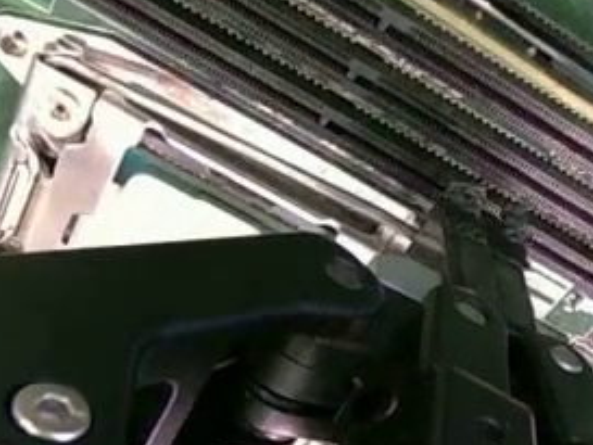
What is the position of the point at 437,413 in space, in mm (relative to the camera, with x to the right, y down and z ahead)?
(15, 20, 87)

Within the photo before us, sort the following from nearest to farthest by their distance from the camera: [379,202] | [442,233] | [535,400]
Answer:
[535,400], [442,233], [379,202]

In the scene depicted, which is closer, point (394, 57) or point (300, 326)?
point (300, 326)

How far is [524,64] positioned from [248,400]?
0.075 meters

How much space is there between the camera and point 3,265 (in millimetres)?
88

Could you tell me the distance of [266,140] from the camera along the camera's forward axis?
0.160 metres

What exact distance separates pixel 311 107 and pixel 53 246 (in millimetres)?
63

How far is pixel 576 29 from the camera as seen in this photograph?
140 millimetres

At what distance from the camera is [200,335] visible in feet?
0.305

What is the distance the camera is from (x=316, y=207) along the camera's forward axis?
16.5 centimetres

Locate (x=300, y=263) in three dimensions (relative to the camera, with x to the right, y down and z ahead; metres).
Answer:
(0.001, 0.005, 0.111)

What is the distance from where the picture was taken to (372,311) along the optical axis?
109 millimetres

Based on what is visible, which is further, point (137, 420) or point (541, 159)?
point (541, 159)

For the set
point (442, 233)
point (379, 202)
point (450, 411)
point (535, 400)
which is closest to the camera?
point (450, 411)

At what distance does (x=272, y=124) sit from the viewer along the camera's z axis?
161 millimetres

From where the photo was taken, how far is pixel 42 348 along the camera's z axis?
8.0cm

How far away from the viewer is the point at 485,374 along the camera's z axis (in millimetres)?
101

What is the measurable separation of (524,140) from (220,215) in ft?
0.188

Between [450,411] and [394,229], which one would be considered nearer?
[450,411]

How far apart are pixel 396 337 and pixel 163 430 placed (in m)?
0.033

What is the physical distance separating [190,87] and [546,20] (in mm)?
62

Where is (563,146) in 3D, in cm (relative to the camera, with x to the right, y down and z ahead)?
(4.6, -1.3, 14.7)
